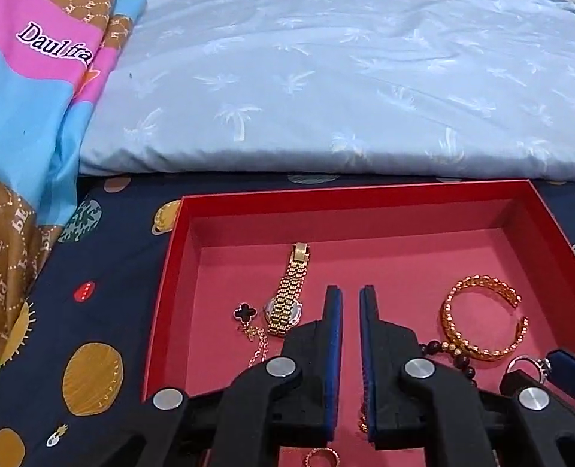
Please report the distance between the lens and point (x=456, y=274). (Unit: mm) 232 mm
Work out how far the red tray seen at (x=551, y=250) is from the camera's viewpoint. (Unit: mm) 196 mm
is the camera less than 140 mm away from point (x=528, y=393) Yes
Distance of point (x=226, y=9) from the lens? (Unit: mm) 516 mm
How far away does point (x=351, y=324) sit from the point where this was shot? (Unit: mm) 216 mm
